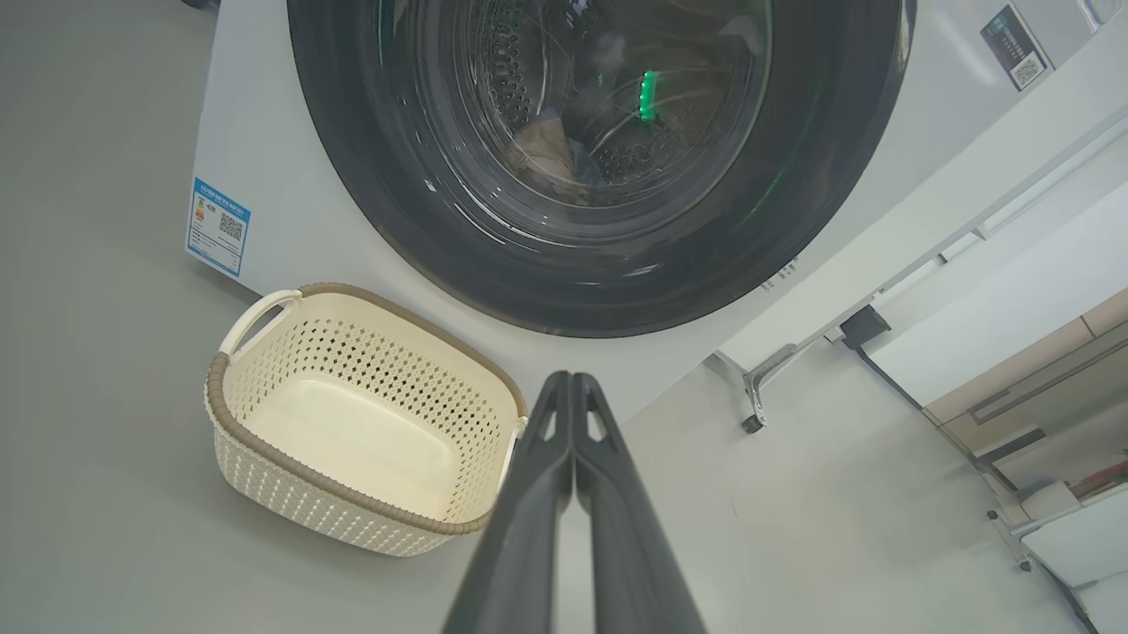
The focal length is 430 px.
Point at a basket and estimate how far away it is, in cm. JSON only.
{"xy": [366, 412], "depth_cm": 49.5}
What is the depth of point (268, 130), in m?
0.40
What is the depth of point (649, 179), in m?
0.41
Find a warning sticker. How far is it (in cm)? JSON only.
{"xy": [221, 218], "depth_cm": 45.1}
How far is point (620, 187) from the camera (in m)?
0.41
